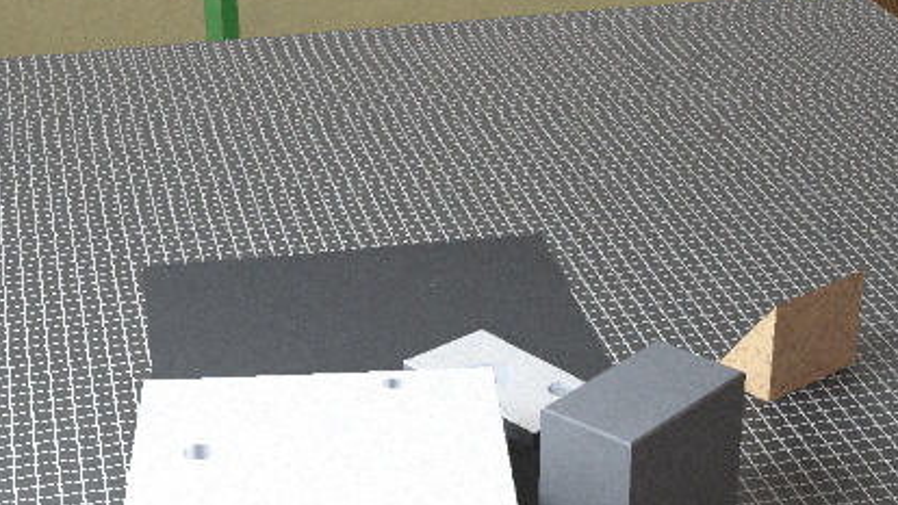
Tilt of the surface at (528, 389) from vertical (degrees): 90
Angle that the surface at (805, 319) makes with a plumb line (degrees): 0
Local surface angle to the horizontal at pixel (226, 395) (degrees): 0
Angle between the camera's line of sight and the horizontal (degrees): 25
